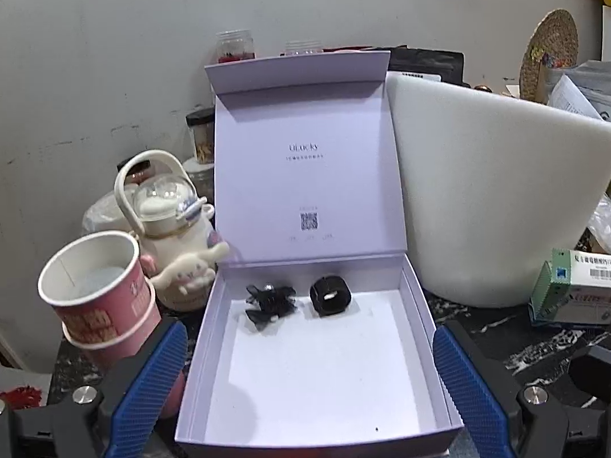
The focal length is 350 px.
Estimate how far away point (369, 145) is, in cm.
41.2
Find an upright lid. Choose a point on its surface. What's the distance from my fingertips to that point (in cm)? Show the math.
Where the fingertips would meet: at (306, 317), depth ≈ 13.1 cm
Upright lid: at (309, 160), depth ≈ 41.3 cm
Forward = object depth - fingertip depth = 41.3 - 13.1 = 28.2 cm
Right of the fingertips ≈ 0.3 cm
Down from the fingertips ≈ -11.3 cm
Straight-line distance = √(forward² + right² + down²) = √(28.2² + 0.3² + (-11.3)²) = 30.4 cm
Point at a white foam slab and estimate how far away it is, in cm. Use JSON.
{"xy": [496, 194], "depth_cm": 32.0}
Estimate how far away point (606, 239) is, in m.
0.315
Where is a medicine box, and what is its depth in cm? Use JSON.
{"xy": [582, 285], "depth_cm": 29.2}
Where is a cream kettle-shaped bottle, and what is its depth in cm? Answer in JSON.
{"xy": [163, 205], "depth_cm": 35.1}
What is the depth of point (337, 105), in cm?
42.1
